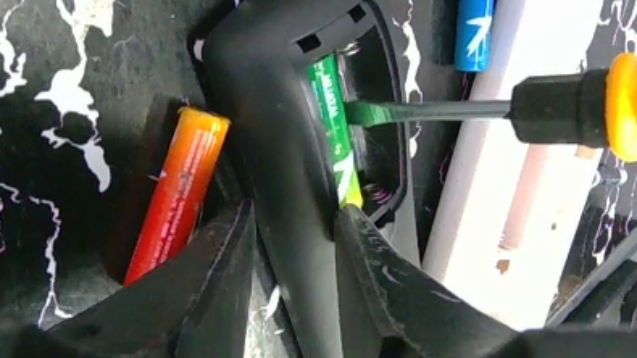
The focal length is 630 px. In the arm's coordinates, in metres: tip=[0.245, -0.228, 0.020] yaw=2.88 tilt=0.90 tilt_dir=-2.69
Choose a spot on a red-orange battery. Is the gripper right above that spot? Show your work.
Red-orange battery: pixel (179, 179)
Spot straight below the gripper: (290, 218)
Gap right in the image ~ -0.026 m
Gap up in the image ~ 0.015 m
Image right, in the arm's axes = (cos(yaw), sin(yaw)) = (cos(2.88), sin(2.88)) = (-0.966, 0.259)
Image up, in the arm's axes = (-sin(yaw), cos(yaw)) = (-0.259, -0.966)
Move = gap right * image right + gap up * image up = -0.026 * (-0.966, 0.259) + 0.015 * (-0.259, -0.966) = (0.021, -0.021) m
Target = tip + move = (0.245, -0.228) + (0.021, -0.021) = (0.266, -0.249) m
Length of the move = sqrt(0.021**2 + (-0.021)**2) = 0.030 m
Lined up (within 0.02 m)? 0.030 >= 0.02, so no
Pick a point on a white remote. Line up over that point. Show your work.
White remote: pixel (465, 212)
Spot straight below the gripper: (290, 218)
Gap right in the image ~ 0.075 m
Gap up in the image ~ -0.022 m
Image right, in the arm's axes = (cos(yaw), sin(yaw)) = (cos(2.88), sin(2.88)) = (-0.966, 0.259)
Image up, in the arm's axes = (-sin(yaw), cos(yaw)) = (-0.259, -0.966)
Move = gap right * image right + gap up * image up = 0.075 * (-0.966, 0.259) + (-0.022) * (-0.259, -0.966) = (-0.067, 0.041) m
Target = tip + move = (0.245, -0.228) + (-0.067, 0.041) = (0.178, -0.187) m
Length of the move = sqrt((-0.067)**2 + 0.041**2) = 0.079 m
Lined up before moving (within 0.02 m)? 0.079 >= 0.02, so no
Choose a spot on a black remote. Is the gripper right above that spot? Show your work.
Black remote: pixel (294, 58)
Spot straight below the gripper: (290, 218)
Gap right in the image ~ -0.006 m
Gap up in the image ~ 0.040 m
Image right, in the arm's axes = (cos(yaw), sin(yaw)) = (cos(2.88), sin(2.88)) = (-0.966, 0.259)
Image up, in the arm's axes = (-sin(yaw), cos(yaw)) = (-0.259, -0.966)
Move = gap right * image right + gap up * image up = -0.006 * (-0.966, 0.259) + 0.040 * (-0.259, -0.966) = (-0.005, -0.040) m
Target = tip + move = (0.245, -0.228) + (-0.005, -0.040) = (0.240, -0.268) m
Length of the move = sqrt((-0.005)**2 + (-0.040)**2) = 0.040 m
Lined up (within 0.02 m)? 0.040 >= 0.02, so no
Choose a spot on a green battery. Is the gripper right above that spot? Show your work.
Green battery: pixel (329, 102)
Spot straight below the gripper: (290, 218)
Gap right in the image ~ 0.004 m
Gap up in the image ~ 0.029 m
Image right, in the arm's axes = (cos(yaw), sin(yaw)) = (cos(2.88), sin(2.88)) = (-0.966, 0.259)
Image up, in the arm's axes = (-sin(yaw), cos(yaw)) = (-0.259, -0.966)
Move = gap right * image right + gap up * image up = 0.004 * (-0.966, 0.259) + 0.029 * (-0.259, -0.966) = (-0.011, -0.027) m
Target = tip + move = (0.245, -0.228) + (-0.011, -0.027) = (0.234, -0.255) m
Length of the move = sqrt((-0.011)**2 + (-0.027)**2) = 0.029 m
Lined up (within 0.02 m)? 0.029 >= 0.02, so no
